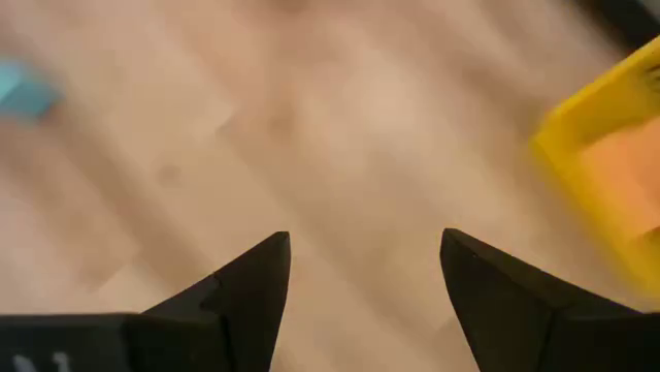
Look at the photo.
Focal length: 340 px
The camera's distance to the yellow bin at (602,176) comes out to 20 cm.
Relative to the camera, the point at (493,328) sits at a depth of 8 cm.
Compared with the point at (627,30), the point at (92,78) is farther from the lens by 4 cm.
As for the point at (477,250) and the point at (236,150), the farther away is the point at (236,150).
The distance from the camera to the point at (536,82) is 23 cm.
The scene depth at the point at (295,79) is 25 cm.
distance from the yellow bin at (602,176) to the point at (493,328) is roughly 18 cm
